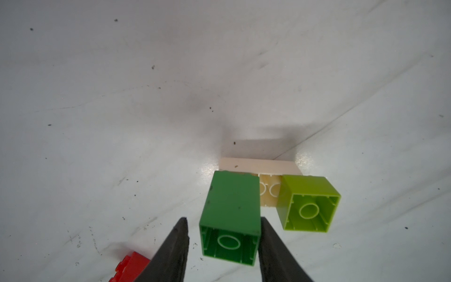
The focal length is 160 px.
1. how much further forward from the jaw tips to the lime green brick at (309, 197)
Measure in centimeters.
1.5 centimeters
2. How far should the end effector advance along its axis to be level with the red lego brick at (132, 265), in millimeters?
36 millimeters
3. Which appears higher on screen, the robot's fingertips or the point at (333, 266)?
the robot's fingertips
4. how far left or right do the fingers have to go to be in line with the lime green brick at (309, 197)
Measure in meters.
right 0.058 meters
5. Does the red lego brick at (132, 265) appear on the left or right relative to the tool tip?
left
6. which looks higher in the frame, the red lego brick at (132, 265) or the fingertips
the fingertips
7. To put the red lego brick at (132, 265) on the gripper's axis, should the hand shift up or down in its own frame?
down
